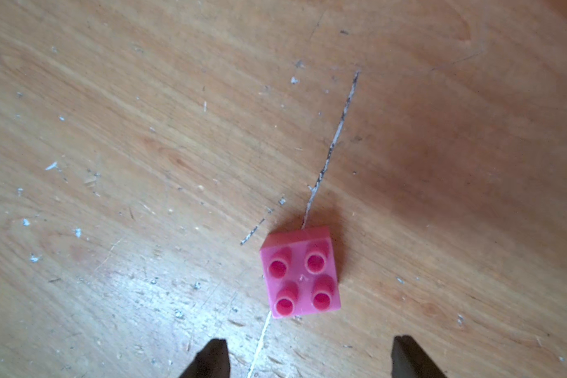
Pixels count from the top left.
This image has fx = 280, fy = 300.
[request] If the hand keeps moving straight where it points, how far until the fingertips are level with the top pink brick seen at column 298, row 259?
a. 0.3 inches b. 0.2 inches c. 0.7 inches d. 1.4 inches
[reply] d. 1.4 inches
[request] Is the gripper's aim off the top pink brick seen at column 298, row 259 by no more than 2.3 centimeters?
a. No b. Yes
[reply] b. Yes
